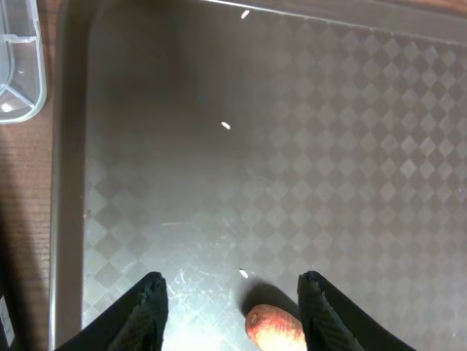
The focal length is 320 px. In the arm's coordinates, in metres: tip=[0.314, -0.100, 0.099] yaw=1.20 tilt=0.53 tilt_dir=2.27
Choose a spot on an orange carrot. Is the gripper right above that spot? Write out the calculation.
Orange carrot: at (273, 328)
Spot straight below the gripper: (182, 229)
Error right in the picture ≈ 0.055 m
Error up in the picture ≈ -0.061 m
Picture right, in the arm's axes = (cos(yaw), sin(yaw)) = (cos(1.20), sin(1.20)) = (0.362, 0.932)
Picture up, in the arm's axes = (-sin(yaw), cos(yaw)) = (-0.932, 0.362)
Move = error right · picture right + error up · picture up = 0.055 · (0.362, 0.932) + (-0.061) · (-0.932, 0.362) = (0.077, 0.029) m
Goal = tip + move = (0.314, -0.100) + (0.077, 0.029) = (0.391, -0.071) m
Length of the move = √(0.077² + 0.029²) = 0.082 m
Lined up (within 0.02 m)? 0.082 ≥ 0.02, so no
